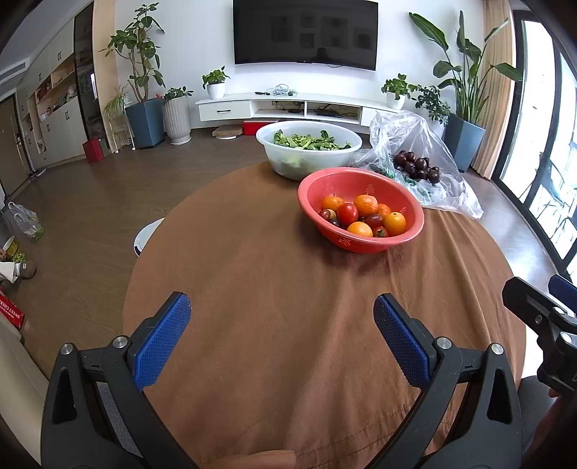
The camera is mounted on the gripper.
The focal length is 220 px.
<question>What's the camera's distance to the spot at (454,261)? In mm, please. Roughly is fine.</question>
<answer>281</answer>
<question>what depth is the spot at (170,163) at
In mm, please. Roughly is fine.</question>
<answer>1675</answer>
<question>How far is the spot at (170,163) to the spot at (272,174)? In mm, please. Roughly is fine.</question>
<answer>1587</answer>
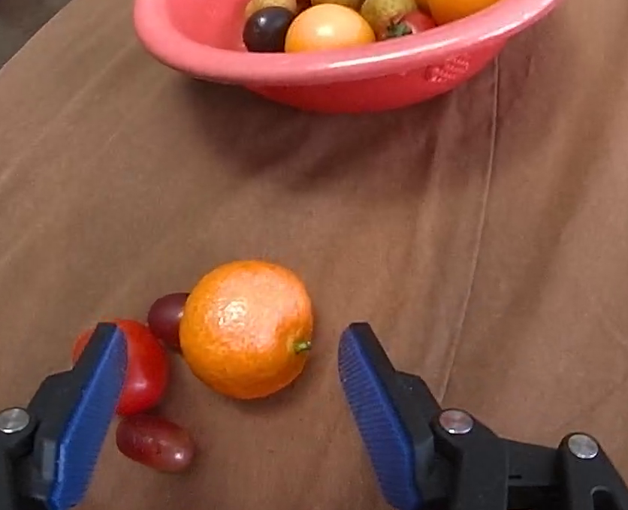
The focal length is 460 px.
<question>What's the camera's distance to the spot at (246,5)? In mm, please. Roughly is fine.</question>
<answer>220</answer>
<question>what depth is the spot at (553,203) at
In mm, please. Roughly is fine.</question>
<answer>143</answer>
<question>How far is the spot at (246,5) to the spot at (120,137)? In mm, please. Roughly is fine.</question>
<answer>98</answer>
